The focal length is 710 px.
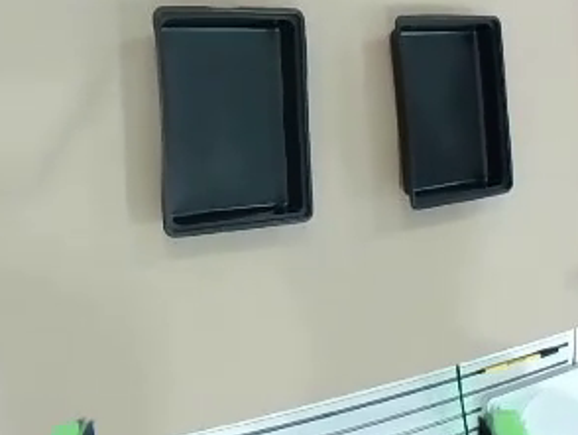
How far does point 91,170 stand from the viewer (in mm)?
576

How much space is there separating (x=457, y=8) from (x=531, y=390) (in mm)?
598

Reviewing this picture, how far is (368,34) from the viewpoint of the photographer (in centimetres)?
67.7

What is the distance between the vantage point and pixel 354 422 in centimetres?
88.8

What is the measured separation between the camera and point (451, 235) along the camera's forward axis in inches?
29.49

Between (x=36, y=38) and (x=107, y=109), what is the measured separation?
0.085 metres

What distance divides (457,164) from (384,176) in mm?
93

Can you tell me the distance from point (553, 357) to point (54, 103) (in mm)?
826

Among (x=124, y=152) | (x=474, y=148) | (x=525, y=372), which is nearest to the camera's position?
(x=124, y=152)

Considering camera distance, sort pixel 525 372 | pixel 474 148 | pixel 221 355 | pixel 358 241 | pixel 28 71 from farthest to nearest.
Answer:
1. pixel 525 372
2. pixel 474 148
3. pixel 358 241
4. pixel 221 355
5. pixel 28 71

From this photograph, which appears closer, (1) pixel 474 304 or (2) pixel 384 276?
(2) pixel 384 276

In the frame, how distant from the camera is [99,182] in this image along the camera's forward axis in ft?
1.899

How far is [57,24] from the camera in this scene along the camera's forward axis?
1.799 ft

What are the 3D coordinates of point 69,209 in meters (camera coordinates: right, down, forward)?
(-0.182, -0.006, 0.571)

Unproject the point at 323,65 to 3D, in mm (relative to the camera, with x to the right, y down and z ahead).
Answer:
(33, -143, 658)

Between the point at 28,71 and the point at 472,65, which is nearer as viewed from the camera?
the point at 28,71

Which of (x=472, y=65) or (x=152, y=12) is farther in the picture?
(x=472, y=65)

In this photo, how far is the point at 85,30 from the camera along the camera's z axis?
22.00 inches

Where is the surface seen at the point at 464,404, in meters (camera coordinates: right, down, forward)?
(0.251, 0.266, 0.967)

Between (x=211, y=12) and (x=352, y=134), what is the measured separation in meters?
0.188

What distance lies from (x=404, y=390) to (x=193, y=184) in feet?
1.517

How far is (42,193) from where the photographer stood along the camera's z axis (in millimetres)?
559

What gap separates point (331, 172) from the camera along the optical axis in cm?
67.6
